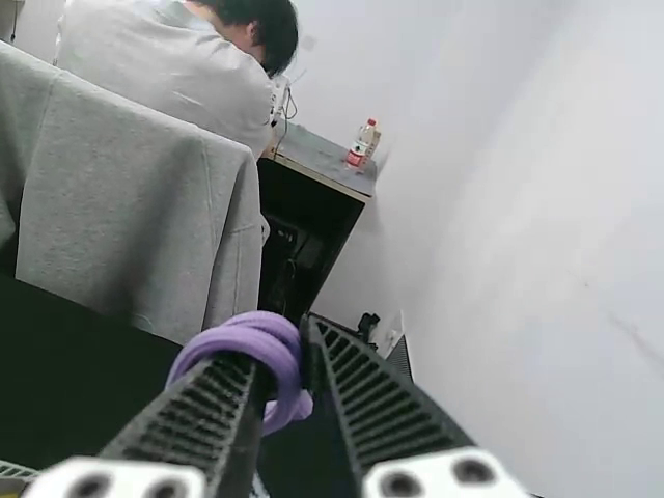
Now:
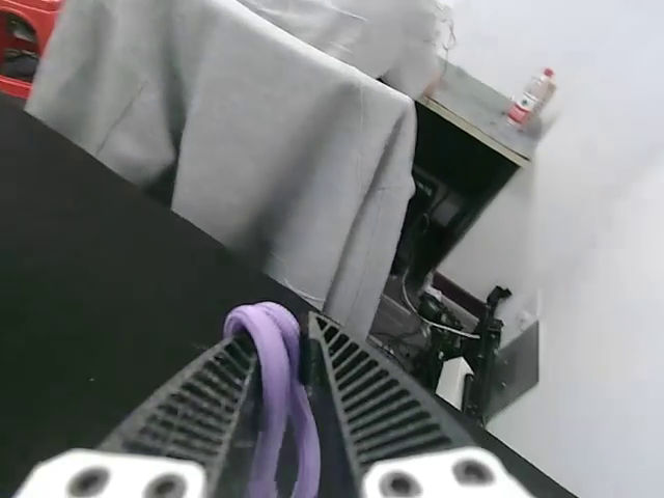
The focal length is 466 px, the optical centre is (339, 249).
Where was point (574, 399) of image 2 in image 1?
[444, 398]
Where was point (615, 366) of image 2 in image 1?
[470, 359]
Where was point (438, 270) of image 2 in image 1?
[311, 310]
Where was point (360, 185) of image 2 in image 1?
[216, 230]
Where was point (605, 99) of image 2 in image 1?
[421, 139]
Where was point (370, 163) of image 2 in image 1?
[223, 208]
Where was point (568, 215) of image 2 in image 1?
[412, 240]
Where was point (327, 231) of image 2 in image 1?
[190, 279]
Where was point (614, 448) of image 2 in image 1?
[482, 430]
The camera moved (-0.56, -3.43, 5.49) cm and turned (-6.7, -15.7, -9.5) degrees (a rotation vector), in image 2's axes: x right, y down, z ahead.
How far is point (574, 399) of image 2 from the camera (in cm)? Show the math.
In image 1: (444, 398)
Lens distortion: small
With the camera's turn undone = (444, 398) rotated by (6.7, 15.7, 9.5) degrees = (559, 378)
Parallax in y = 378 - 399 = -21 px
Pixels from centre = 378 - 249 = 129 px
Depth = (focal length * move down - pixels from centre * move ahead) / parallax = (466 * (-3.43) - 129 * 5.49) / (-21) = (-1598.38 - 708.21) / (-21) = -2306.59 / (-21) = 109.8 cm
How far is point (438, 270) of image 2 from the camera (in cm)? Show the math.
In image 1: (311, 310)
Lens distortion: small
With the camera's turn undone = (311, 310) rotated by (6.7, 15.7, 9.5) degrees = (434, 261)
Parallax in y = 261 - 270 = -9 px, too small to triangulate
Depth by eye: about 208.7 cm
